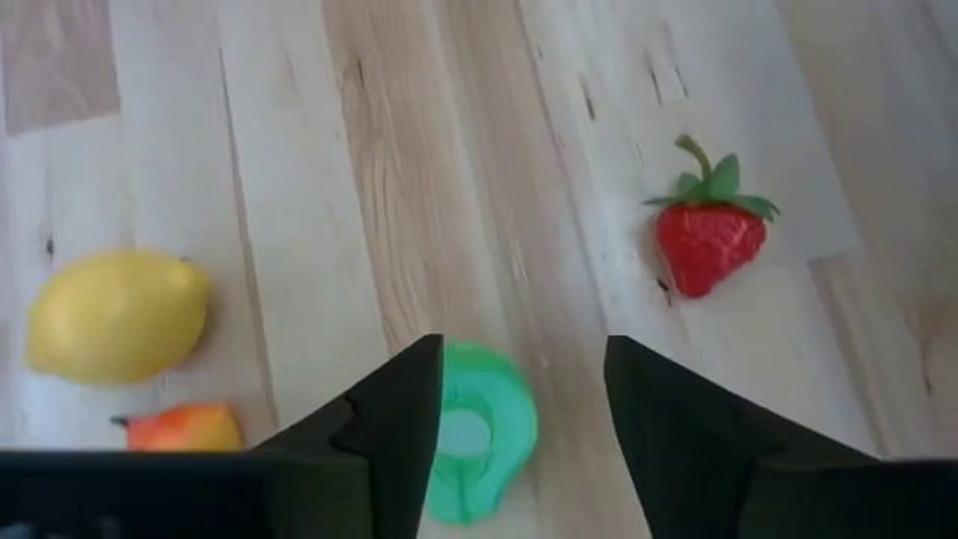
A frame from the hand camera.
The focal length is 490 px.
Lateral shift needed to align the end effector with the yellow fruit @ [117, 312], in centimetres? 12.0 centimetres left, more or less.
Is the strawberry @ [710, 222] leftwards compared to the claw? Nope.
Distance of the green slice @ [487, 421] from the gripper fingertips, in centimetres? My estimate: 4.4 centimetres.
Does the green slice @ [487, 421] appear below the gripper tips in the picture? Yep.
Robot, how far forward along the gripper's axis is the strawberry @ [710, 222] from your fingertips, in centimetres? I'd say 5.0 centimetres.
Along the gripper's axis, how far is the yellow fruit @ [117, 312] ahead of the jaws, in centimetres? 3.6 centimetres forward.
